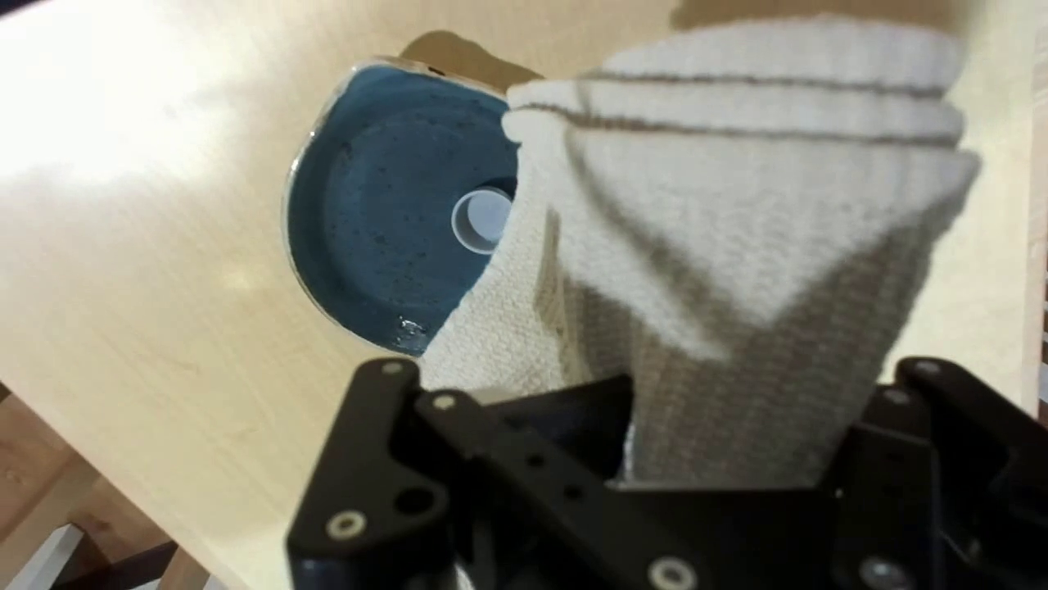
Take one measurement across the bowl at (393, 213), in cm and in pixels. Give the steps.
True span ≈ 17.2 cm
Opposite edges: (332, 317), (464, 83)
Span in pixels = √((464 - 332)² + (317 - 83)²) = 269 px
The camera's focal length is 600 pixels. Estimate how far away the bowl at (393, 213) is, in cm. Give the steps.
Distance from the camera = focal length · true span / span in pixels = 600 · 17.2 / 269 = 38.4 cm
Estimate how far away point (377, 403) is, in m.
0.114
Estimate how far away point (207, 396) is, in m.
0.446
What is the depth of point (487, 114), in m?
0.360
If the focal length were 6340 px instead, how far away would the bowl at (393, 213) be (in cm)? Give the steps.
Distance from the camera = focal length · true span / span in pixels = 6340 · 17.2 / 269 = 405.4 cm
